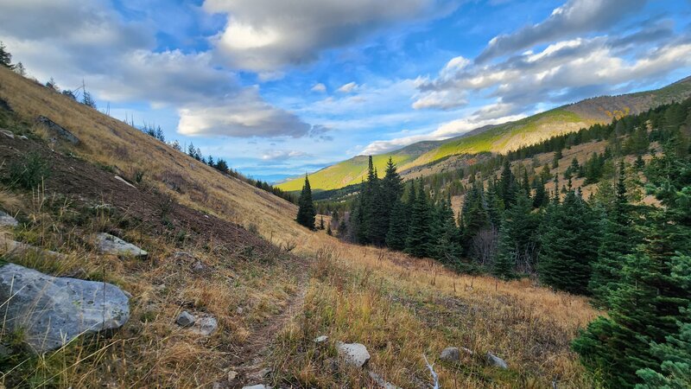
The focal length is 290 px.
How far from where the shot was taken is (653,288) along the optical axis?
504cm

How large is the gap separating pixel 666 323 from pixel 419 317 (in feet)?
13.8

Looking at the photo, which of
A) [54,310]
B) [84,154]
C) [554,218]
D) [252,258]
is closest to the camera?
[54,310]

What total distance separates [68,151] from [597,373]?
19714 millimetres

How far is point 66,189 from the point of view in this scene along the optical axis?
6.83m

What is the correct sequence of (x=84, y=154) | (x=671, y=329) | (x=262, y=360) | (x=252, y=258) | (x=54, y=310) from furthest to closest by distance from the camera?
(x=84, y=154) > (x=252, y=258) > (x=671, y=329) > (x=262, y=360) > (x=54, y=310)

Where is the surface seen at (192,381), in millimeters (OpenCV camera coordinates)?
(-1599, 1950, 3049)

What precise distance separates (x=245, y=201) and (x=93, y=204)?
36433 mm

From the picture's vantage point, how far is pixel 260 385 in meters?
3.17

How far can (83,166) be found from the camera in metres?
10.7

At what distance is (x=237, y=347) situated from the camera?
4.01 metres

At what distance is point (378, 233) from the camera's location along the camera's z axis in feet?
150

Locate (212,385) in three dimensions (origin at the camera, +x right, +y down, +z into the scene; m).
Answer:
(-1.42, 2.04, 3.12)

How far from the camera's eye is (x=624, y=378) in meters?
4.95

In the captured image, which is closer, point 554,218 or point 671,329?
point 671,329

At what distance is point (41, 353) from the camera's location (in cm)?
254

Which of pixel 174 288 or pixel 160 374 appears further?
pixel 174 288

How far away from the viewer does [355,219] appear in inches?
2121

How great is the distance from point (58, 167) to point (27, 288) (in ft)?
25.3

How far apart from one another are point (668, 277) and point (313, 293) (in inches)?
237

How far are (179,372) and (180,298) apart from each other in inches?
67.4

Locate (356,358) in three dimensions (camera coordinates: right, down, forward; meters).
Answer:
(0.14, 2.18, 3.89)

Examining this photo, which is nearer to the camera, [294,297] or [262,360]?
[262,360]
